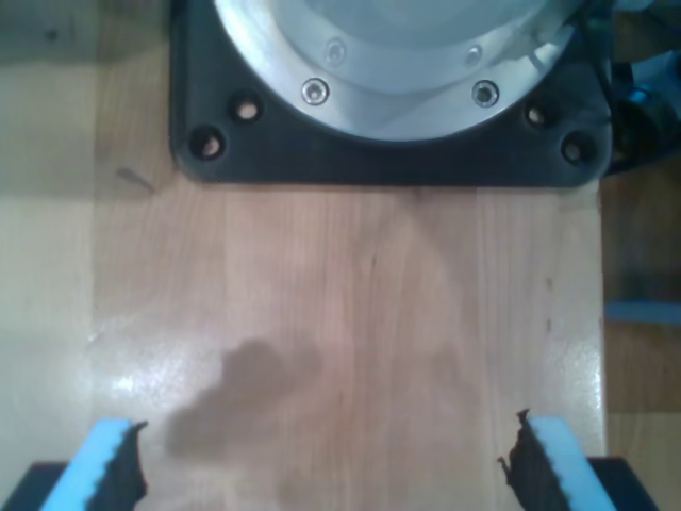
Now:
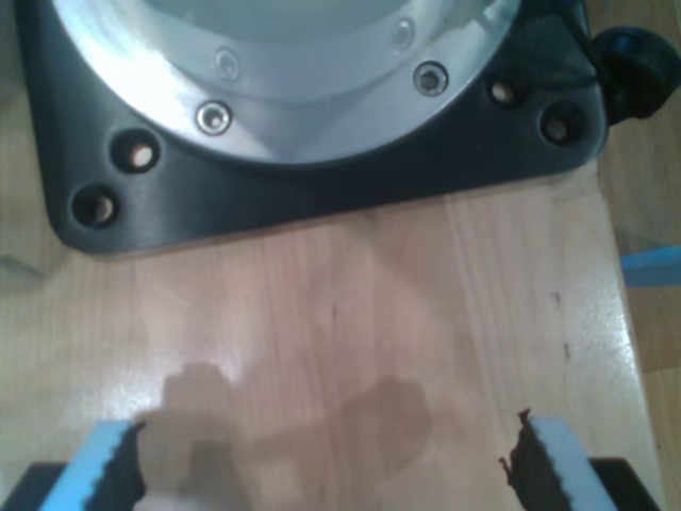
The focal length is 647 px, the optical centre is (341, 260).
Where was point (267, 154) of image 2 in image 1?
[349, 127]
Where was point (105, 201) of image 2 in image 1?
[213, 140]
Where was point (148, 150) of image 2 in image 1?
[253, 107]
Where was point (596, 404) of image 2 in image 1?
[564, 372]
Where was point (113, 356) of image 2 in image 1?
[196, 262]
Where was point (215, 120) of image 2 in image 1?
[314, 94]
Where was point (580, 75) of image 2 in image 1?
[598, 114]
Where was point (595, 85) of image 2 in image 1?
[608, 124]
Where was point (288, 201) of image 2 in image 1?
[355, 168]
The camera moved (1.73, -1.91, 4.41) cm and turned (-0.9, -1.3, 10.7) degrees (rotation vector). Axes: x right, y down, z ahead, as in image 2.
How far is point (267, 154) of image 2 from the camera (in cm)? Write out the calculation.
Same point in image 1: (349, 127)
Lens distortion: small
Corrected for the turn = (349, 127) rotated by (0.9, 1.3, -10.7) degrees = (338, 116)
Disparity in x = 338 - 267 = 71 px
Pixels from centre = 338 - 341 = -3 px
Depth = (focal length × move right - pixels from centre × move ahead) / disparity = (647 × 1.73 - (-3) × 4.41) / 71 = (1119.31 - (-13.23)) / 71 = 1132.54 / 71 = 16.0 cm
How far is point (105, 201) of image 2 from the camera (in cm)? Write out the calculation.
Same point in image 1: (213, 140)
Lens distortion: small
Corrected for the turn = (213, 140) rotated by (0.9, 1.3, -10.7) degrees = (207, 155)
Disparity in x = 207 - 105 = 102 px
Pixels from centre = 207 - 341 = -134 px
Depth = (focal length × move right - pixels from centre × move ahead) / disparity = (647 × 1.73 - (-134) × 4.41) / 102 = (1119.31 - (-590.94)) / 102 = 1710.25 / 102 = 16.8 cm
